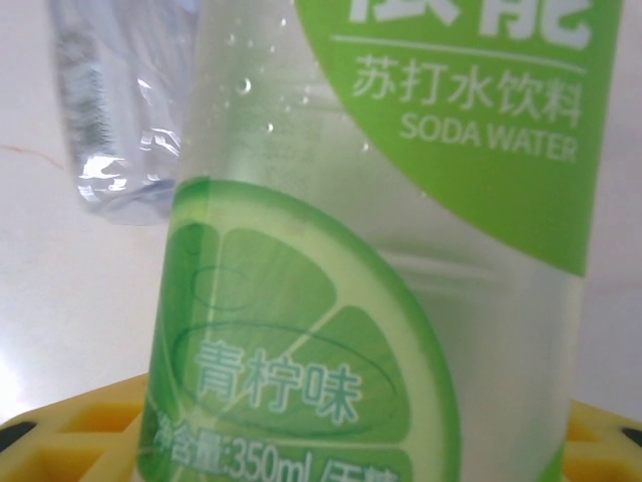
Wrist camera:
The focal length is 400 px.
| pixel (98, 198) depth value | 4.8 in |
| viewer distance to pixel (605, 201) | 6.8 in |
| pixel (131, 360) distance from lens | 6.2 in |
| pixel (613, 124) rearward offset from pixel (102, 93) | 2.4 in |
| camera-to-pixel (625, 241) distance | 6.8 in |
| depth reading for pixel (445, 307) | 2.0 in |
